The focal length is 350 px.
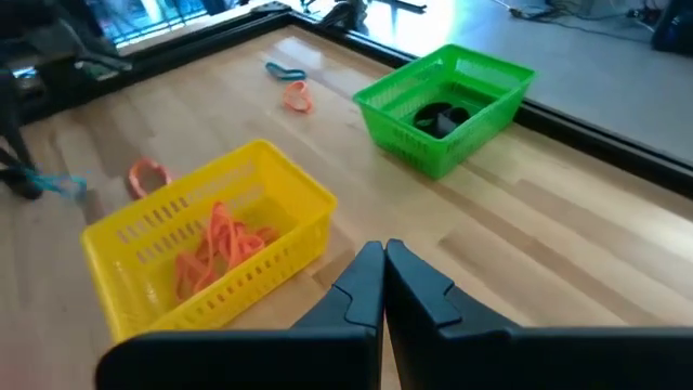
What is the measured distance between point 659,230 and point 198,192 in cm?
36.6

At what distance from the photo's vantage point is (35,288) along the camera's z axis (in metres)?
0.285

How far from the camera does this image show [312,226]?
239 millimetres

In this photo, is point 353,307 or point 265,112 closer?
point 353,307

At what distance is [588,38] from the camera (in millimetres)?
2275

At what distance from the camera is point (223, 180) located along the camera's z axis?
296 mm

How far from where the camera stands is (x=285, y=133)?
0.406m

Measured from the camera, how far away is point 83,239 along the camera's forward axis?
24.0 centimetres

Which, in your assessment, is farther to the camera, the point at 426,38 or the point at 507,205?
the point at 426,38

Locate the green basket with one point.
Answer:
[446,106]

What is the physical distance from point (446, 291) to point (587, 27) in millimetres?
3048

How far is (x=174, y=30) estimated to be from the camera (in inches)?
25.31

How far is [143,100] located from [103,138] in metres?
0.090

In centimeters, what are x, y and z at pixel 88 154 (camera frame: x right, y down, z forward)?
(-31.6, -4.8, 41.5)

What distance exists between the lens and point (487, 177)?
0.326 metres

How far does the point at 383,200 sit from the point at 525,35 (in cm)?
261.9

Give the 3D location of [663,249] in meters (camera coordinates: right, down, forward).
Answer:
(0.230, 0.041, 0.257)

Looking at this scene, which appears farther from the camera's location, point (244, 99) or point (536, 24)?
point (536, 24)
